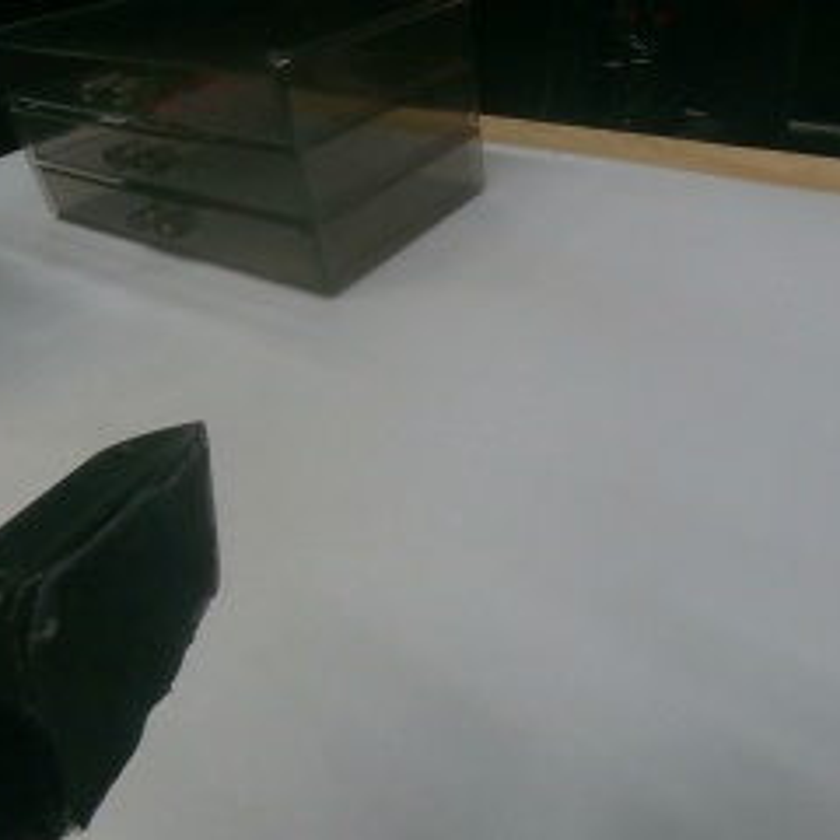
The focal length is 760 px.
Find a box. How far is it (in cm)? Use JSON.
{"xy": [243, 134], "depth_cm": 32.1}
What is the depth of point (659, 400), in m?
0.273
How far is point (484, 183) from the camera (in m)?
0.429
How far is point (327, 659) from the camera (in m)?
0.204
